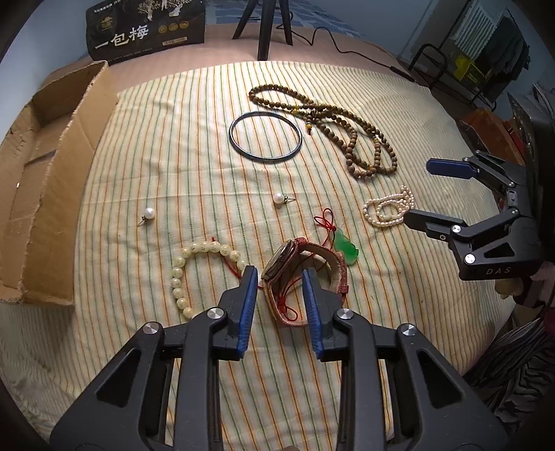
Is point (304, 367) farther from the camera than point (148, 326), or is it the other way around? Tell me briefly.
The more distant is point (304, 367).
Estimate depth: point (219, 125). A rough figure will do. Tell me briefly.
The depth is 0.19 meters.
Of point (131, 300) and point (191, 51), which lies nearer to the camera? Tell me briefly.
Point (131, 300) is nearer.
How far does point (163, 145) lie from the point of view of this shot? A rough figure will do. Tell me briefly.
The camera is 0.17 meters from point (163, 145).
Distance of point (332, 100) from the lens? A rough figure will do. Tell me briefly.
0.24 meters, roughly.
